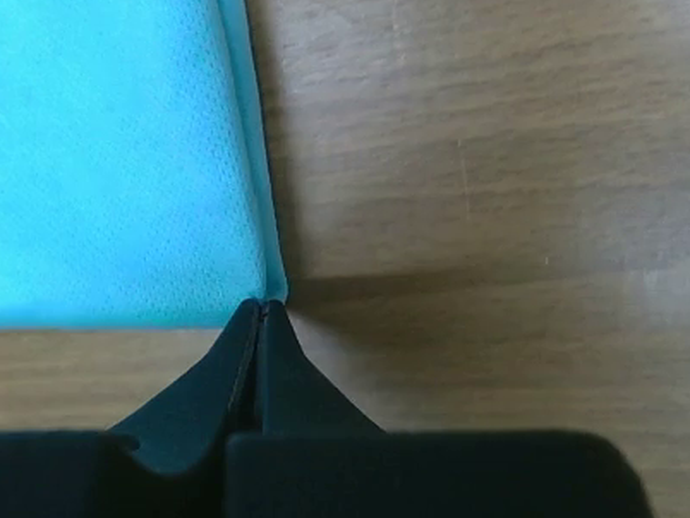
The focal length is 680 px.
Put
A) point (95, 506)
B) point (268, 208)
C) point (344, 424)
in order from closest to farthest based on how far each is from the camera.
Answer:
point (95, 506) < point (344, 424) < point (268, 208)

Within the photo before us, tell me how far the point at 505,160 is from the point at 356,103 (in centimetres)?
3.2

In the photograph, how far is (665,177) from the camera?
12.8 cm

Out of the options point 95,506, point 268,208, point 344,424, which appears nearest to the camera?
point 95,506

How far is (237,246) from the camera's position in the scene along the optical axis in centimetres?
14.6

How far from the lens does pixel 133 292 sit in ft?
0.51

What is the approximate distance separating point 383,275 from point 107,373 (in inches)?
3.29

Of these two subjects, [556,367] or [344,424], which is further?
[556,367]

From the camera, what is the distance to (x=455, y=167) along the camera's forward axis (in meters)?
0.14

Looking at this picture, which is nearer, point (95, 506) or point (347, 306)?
point (95, 506)

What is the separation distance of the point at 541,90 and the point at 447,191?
27 mm

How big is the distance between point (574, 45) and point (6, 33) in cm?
12.1

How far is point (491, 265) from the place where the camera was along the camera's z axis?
14.2cm

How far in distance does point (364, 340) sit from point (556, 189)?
5.3cm

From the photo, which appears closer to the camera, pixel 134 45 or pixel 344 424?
pixel 344 424

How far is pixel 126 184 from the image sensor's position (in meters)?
0.15

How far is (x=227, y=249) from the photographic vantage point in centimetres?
14.7

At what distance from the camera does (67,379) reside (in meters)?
0.18

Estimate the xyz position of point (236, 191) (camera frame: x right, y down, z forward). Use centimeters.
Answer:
(-2.3, -1.5, 14.3)

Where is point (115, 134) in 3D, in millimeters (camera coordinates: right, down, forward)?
(-51, -28, 145)

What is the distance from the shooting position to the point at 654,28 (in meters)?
0.12

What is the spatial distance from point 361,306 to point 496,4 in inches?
2.70

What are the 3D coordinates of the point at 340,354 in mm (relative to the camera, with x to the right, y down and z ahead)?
(-1, 22, 158)
